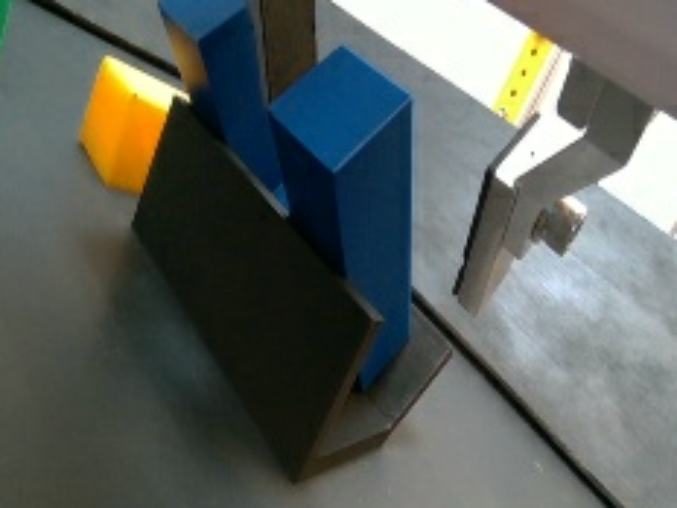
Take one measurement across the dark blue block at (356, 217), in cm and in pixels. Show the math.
Actual size: about 3.9 cm
Endpoints: (293, 217), (409, 217)
Size in the image = 409 - 293 = 116 px
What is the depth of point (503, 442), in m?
0.273
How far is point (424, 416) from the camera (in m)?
0.237
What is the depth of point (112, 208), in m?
0.204
